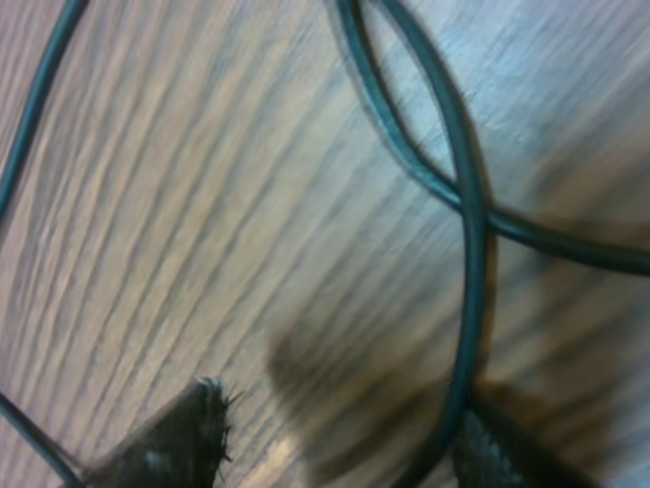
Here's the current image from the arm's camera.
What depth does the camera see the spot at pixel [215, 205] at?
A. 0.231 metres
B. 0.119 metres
B.
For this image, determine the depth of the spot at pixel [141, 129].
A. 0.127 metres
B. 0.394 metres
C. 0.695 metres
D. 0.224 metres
A.
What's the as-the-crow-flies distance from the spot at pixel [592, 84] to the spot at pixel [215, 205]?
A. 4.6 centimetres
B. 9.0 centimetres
B.
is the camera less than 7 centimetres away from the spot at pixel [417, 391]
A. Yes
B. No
B.
